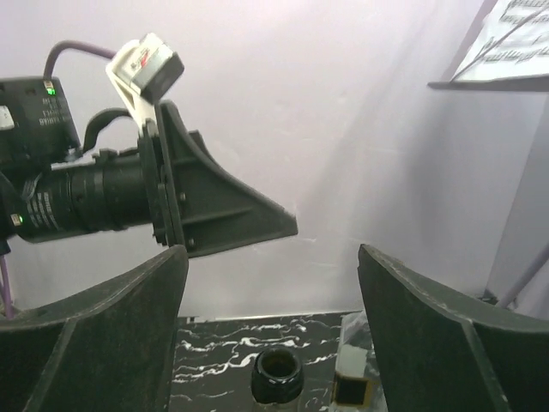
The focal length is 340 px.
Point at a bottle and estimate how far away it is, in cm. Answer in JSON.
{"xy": [277, 372], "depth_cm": 18.7}
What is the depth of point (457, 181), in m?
0.689
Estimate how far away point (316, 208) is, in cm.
65.2
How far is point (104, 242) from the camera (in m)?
0.611
